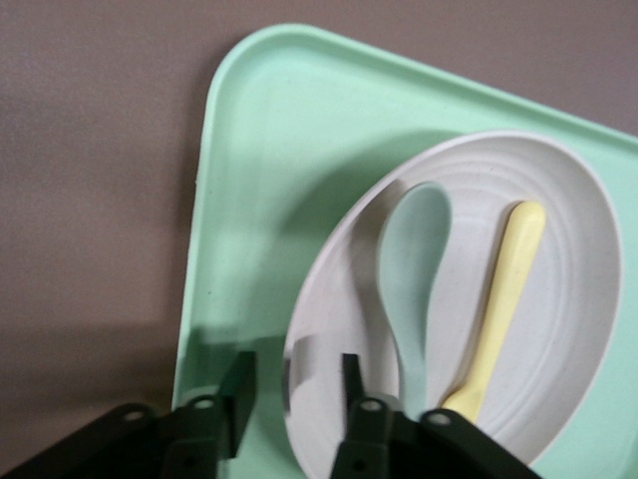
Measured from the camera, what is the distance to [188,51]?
136 mm

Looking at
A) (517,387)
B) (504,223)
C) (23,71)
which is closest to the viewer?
(23,71)

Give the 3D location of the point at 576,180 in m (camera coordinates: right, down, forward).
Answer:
(0.127, -0.032, 0.191)

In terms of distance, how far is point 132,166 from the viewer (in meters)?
0.14

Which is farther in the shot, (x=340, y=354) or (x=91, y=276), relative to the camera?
(x=340, y=354)

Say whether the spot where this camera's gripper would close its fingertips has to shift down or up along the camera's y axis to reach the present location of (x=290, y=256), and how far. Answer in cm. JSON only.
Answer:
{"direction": "up", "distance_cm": 5.7}

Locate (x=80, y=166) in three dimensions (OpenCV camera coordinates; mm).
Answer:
(-83, -27, 131)

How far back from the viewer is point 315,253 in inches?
6.52

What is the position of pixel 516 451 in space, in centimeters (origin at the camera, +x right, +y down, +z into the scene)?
(11.3, 12.1, 22.3)

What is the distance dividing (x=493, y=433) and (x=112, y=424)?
0.684ft

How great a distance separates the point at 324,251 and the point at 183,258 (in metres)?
0.06

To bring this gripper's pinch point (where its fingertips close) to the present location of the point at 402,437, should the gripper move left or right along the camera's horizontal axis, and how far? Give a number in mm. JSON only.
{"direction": "right", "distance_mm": 33}

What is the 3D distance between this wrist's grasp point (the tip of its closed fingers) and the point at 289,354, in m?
0.03

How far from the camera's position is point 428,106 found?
17.2 centimetres

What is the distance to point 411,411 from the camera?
18.5cm

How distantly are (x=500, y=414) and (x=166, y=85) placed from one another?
0.794ft

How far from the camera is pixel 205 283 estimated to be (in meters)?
0.15

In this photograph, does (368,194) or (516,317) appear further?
(516,317)

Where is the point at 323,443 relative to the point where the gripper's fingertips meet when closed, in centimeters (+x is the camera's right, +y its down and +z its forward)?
(1.1, 2.7, 0.7)

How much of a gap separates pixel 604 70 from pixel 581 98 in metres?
0.02

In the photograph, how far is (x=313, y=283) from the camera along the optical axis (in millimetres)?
141

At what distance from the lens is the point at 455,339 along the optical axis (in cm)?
20.3

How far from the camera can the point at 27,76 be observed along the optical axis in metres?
0.12

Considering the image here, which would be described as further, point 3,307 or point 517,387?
point 517,387

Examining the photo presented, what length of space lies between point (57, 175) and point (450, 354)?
19.2 cm

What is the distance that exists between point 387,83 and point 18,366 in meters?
0.18

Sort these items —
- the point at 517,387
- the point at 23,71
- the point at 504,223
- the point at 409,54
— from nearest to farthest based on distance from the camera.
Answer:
the point at 23,71 < the point at 409,54 < the point at 504,223 < the point at 517,387
